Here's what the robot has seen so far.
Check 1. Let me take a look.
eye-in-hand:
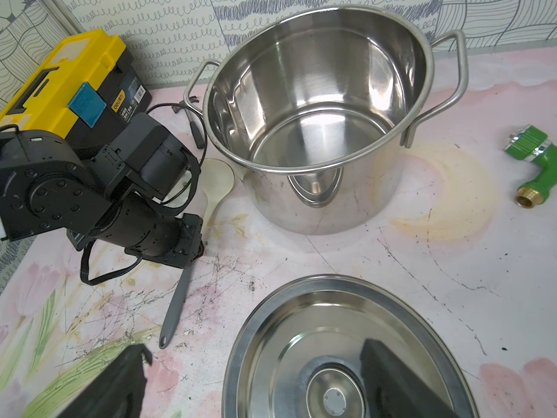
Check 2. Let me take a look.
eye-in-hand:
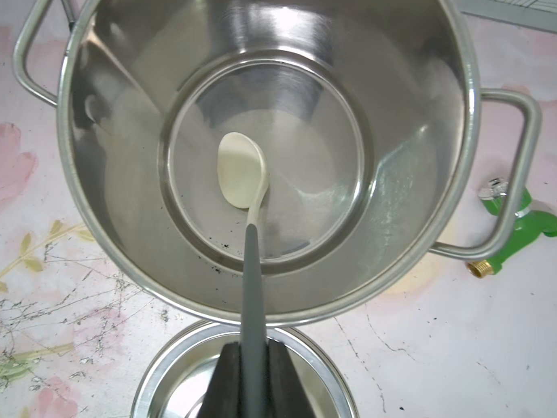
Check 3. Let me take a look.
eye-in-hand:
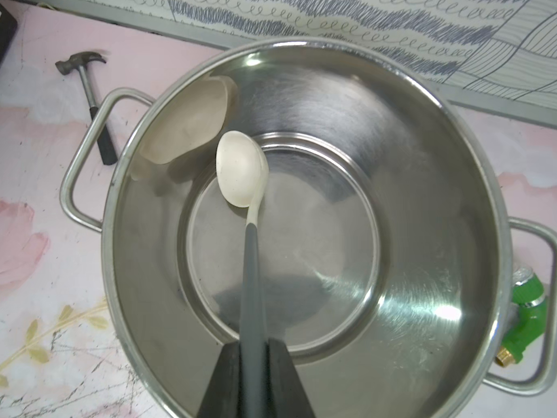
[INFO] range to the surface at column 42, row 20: 14.8 inches
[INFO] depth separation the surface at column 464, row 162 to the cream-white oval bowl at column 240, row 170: 3.3 inches
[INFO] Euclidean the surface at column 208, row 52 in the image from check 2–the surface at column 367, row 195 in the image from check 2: 9.4 inches
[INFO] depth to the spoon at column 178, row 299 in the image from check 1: 15.9 inches
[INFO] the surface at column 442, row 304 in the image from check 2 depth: 13.1 inches
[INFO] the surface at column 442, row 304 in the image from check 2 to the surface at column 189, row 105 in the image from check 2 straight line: 14.7 inches
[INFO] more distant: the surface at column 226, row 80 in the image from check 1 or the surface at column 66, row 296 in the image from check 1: The surface at column 66, row 296 in the image from check 1
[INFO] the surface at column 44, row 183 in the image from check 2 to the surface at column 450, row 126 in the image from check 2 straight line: 17.4 inches
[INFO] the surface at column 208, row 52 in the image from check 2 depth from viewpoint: 11.9 inches
